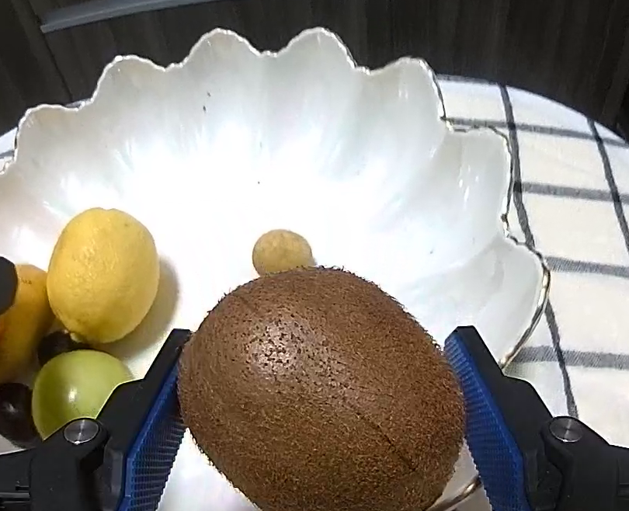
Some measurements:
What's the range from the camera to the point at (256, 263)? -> Close to 221 mm.
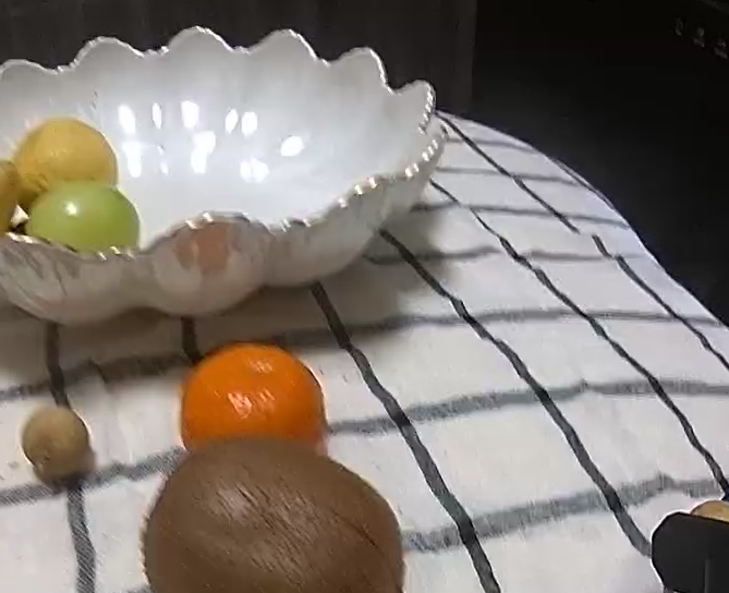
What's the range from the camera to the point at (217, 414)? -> Close to 187 mm.
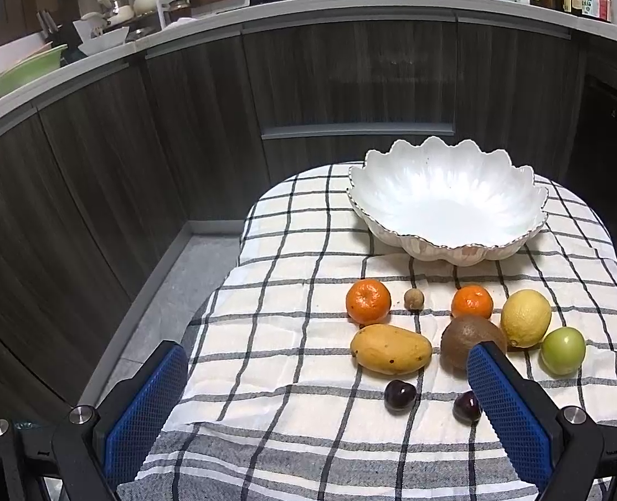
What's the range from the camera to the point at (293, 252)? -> Close to 462 mm.
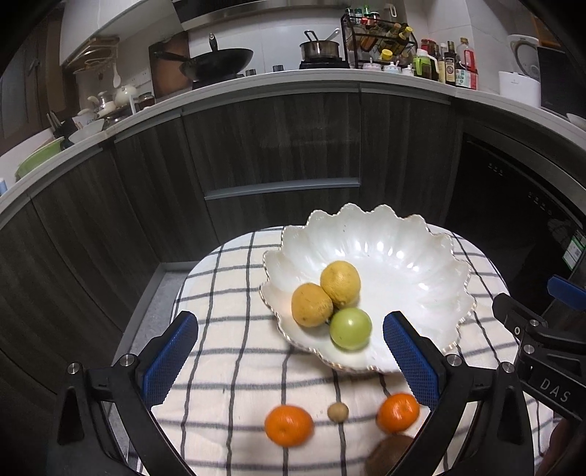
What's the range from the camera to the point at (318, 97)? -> Close to 583 mm.
